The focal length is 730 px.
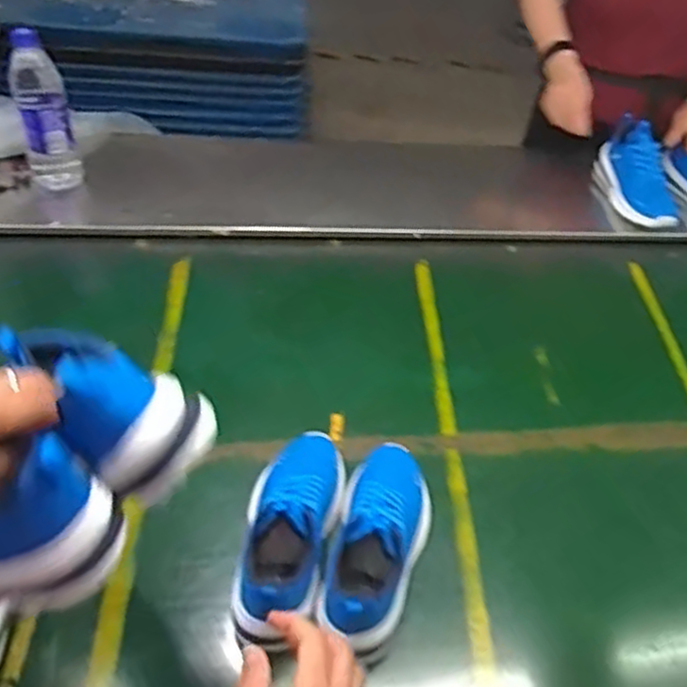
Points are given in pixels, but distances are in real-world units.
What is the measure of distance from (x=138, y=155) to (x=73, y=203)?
13.9 centimetres

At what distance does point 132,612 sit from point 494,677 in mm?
363

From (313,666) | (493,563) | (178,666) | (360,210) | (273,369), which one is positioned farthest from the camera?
(360,210)

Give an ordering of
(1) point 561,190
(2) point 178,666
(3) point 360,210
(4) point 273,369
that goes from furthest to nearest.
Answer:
(1) point 561,190 > (3) point 360,210 > (4) point 273,369 > (2) point 178,666

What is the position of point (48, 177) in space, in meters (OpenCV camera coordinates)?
(-0.443, -0.256, 1.199)

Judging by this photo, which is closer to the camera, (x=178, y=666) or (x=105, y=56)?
(x=178, y=666)

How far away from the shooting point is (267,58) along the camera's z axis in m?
2.168

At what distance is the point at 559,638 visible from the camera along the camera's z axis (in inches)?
29.48

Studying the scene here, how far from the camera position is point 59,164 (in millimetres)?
1201

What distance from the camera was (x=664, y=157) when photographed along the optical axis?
3.951 ft

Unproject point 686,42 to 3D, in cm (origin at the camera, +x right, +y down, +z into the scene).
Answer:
(60.3, -53.0, 120.0)

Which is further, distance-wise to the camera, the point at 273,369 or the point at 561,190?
the point at 561,190

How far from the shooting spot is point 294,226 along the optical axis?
3.770 feet

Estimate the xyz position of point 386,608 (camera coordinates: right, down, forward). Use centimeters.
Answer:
(4.3, 24.6, 69.8)

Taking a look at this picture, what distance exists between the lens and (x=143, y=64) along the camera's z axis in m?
2.186

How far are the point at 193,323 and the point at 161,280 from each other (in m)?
0.079

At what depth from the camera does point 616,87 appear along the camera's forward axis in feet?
4.295

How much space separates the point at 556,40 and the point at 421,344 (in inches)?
24.14

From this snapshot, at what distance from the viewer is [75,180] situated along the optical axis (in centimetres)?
119.2

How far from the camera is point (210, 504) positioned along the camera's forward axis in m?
0.838

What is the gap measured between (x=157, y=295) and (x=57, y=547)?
643 mm

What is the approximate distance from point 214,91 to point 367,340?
1464 millimetres

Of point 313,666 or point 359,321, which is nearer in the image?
point 313,666
